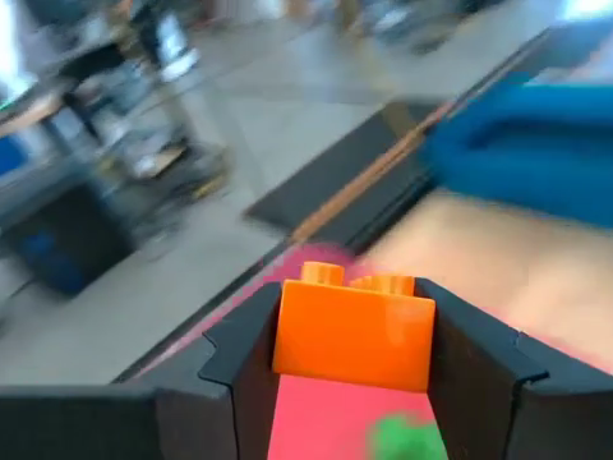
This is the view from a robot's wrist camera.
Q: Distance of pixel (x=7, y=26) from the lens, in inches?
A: 108.6 in
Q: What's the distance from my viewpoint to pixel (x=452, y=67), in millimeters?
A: 3121 mm
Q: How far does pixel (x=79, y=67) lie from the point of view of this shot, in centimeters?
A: 299.4 cm
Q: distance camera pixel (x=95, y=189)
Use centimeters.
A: 220.8 cm
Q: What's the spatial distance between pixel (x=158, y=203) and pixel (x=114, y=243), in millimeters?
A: 436 mm
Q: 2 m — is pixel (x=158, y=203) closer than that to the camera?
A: no
